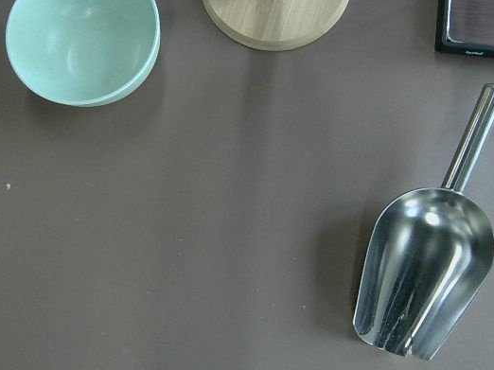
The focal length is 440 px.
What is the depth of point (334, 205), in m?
0.400
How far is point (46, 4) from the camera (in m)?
0.398
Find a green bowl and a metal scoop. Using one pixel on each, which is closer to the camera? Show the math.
Green bowl: at (83, 24), depth: about 42.3 cm
Metal scoop: at (430, 255), depth: about 36.5 cm
Compare the depths: 36.5 < 42.3
Closer to the camera: metal scoop
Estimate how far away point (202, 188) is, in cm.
40.7
